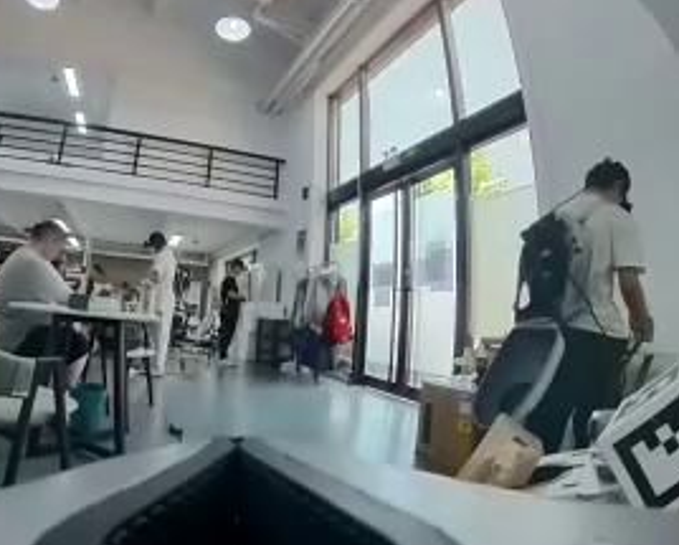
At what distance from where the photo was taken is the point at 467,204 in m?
3.752

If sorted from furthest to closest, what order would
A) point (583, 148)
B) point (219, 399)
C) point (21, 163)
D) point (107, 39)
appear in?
point (107, 39)
point (21, 163)
point (219, 399)
point (583, 148)

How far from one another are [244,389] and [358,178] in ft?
10.528

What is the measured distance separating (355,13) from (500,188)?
323.7 cm

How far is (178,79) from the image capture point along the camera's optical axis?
6.062 metres

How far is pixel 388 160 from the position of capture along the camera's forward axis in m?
4.711

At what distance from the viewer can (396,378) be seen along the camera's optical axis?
14.197 feet

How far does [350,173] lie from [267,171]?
1.899 m

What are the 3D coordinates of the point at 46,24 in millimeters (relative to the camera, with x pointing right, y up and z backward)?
(-4881, 4468, -4631)

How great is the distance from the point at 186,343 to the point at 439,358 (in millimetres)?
4283

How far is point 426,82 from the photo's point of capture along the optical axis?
436.1cm

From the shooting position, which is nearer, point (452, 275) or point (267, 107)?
point (452, 275)

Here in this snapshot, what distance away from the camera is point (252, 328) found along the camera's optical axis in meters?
6.278

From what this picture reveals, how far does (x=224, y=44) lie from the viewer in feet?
20.291

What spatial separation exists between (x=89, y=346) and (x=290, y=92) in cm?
586.0

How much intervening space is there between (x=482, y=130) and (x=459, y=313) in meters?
1.717

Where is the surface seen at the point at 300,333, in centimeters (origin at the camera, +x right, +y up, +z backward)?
(-52.2, -84.0, -523.2)

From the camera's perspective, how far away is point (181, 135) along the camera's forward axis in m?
6.088

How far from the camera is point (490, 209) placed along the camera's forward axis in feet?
11.725

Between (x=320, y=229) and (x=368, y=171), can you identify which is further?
(x=320, y=229)

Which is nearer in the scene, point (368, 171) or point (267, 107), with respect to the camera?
point (368, 171)

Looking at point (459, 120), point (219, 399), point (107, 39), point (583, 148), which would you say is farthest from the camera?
point (107, 39)

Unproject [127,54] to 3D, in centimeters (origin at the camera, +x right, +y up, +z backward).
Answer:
(-360.7, 397.7, -551.5)
